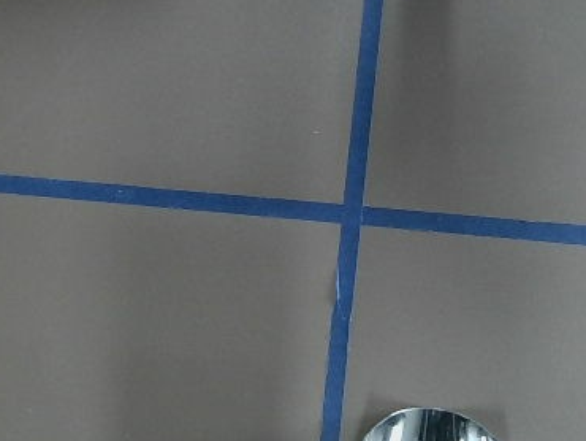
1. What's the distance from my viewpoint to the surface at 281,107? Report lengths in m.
~0.390 m
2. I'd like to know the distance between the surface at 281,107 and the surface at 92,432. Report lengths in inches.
~7.8 in
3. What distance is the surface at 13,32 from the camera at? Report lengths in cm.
~40.8 cm
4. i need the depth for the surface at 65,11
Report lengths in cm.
~40.7 cm
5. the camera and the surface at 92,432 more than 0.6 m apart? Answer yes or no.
No
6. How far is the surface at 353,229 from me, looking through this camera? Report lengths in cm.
~38.1 cm
